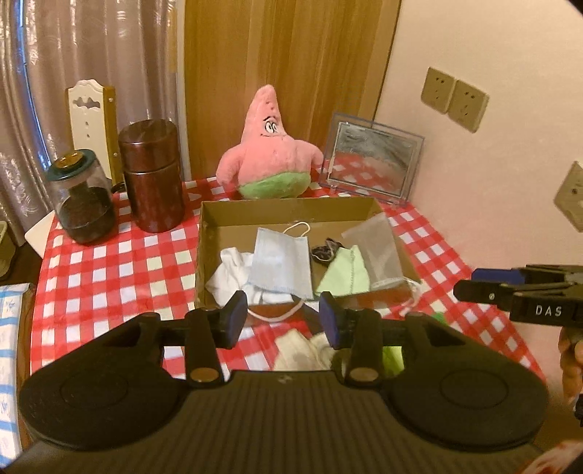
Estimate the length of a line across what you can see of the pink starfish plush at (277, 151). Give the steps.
Physical size ≈ 15.9 cm
Endpoints: (242, 133), (310, 169)
Apparent size = √((310 − 242)² + (169 − 133)²) = 77 px
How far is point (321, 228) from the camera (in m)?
0.536
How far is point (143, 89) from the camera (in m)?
1.073
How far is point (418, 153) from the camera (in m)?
0.552
